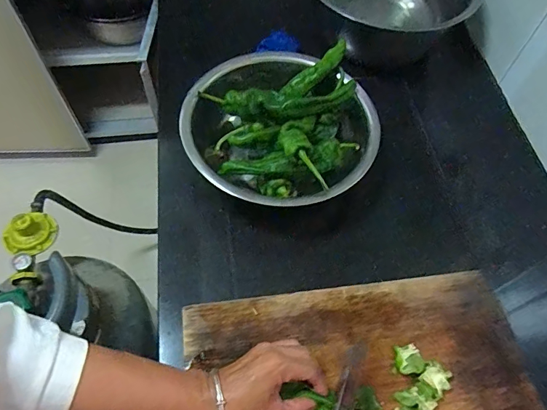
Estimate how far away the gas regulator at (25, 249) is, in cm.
66.2
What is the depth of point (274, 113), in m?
0.535
